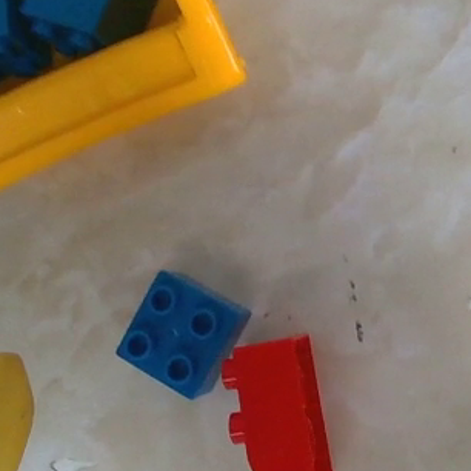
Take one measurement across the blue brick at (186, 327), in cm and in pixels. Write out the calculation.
Actual span ≈ 3.3 cm
Edges: (158, 381), (206, 290)
Apparent span = √((206 − 158)² + (381 − 290)²) = 103 px
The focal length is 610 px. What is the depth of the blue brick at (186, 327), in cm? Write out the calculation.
Distance from the camera = focal length × actual span ÷ apparent span = 610 × 3.3 ÷ 103 = 19.5 cm
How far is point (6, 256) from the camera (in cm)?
23.6
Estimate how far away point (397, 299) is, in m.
0.212
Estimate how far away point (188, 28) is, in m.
0.195
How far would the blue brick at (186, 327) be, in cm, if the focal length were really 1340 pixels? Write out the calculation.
Distance from the camera = focal length × actual span ÷ apparent span = 1340 × 3.3 ÷ 103 = 42.9 cm
